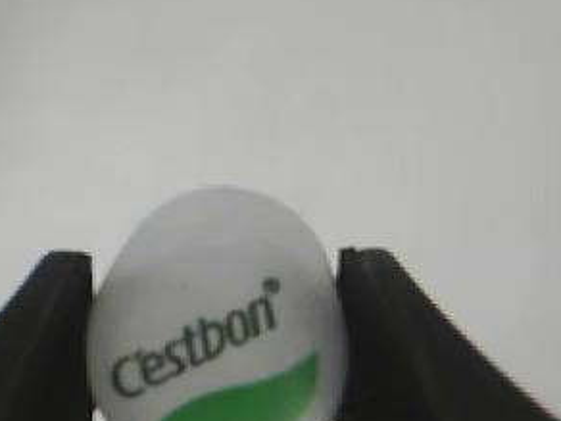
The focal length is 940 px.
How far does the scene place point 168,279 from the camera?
98mm

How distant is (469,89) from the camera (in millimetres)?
247

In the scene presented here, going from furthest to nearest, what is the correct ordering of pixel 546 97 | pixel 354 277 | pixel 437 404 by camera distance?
pixel 546 97
pixel 354 277
pixel 437 404

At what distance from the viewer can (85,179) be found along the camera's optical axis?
0.26 m

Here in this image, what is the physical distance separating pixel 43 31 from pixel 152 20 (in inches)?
1.21

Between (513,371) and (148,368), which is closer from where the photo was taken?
(148,368)

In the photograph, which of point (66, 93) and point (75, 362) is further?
point (66, 93)

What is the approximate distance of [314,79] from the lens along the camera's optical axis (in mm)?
250

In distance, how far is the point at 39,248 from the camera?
0.27m

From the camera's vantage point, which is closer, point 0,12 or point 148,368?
point 148,368

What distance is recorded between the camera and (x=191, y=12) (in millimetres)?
248

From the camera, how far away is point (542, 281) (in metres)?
0.26

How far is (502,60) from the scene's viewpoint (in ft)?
0.80

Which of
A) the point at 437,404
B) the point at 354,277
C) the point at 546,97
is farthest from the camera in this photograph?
the point at 546,97

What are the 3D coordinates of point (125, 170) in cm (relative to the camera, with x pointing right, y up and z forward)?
(-4.3, 1.1, 25.9)

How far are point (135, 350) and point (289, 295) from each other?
1.7 centimetres

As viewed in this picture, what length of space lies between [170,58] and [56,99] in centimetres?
3.4

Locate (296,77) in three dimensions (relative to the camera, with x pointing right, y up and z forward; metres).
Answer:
(0.004, 0.035, 0.250)

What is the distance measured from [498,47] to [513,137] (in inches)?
0.94

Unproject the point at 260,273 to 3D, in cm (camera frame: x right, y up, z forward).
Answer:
(-0.2, -0.6, 9.7)

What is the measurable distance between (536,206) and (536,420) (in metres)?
0.17

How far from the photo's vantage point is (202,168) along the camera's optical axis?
0.26 metres

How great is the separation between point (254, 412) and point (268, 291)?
13mm
